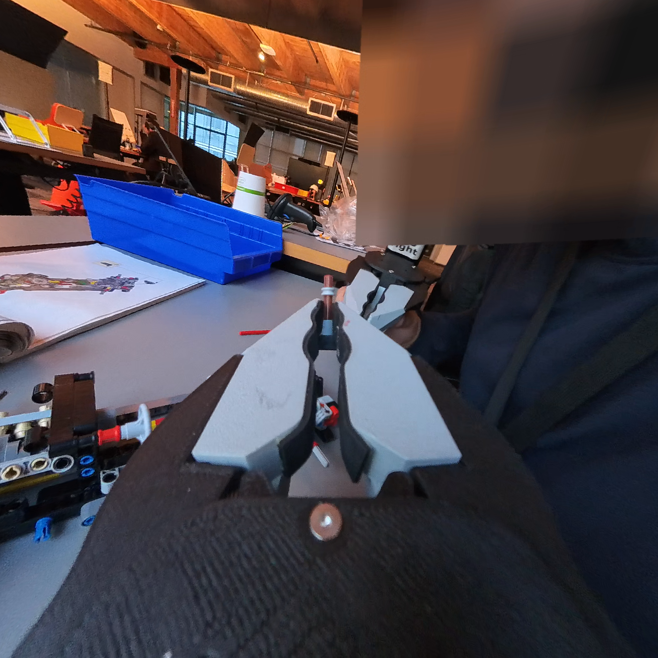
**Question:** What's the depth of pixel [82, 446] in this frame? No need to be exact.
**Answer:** About 0.12 metres

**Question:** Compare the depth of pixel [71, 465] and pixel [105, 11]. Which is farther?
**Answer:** Pixel [105, 11]

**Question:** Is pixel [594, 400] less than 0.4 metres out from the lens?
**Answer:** Yep

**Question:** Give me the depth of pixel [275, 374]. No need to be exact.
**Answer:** About 0.09 metres

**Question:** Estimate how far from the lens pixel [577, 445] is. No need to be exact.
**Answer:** About 0.17 metres

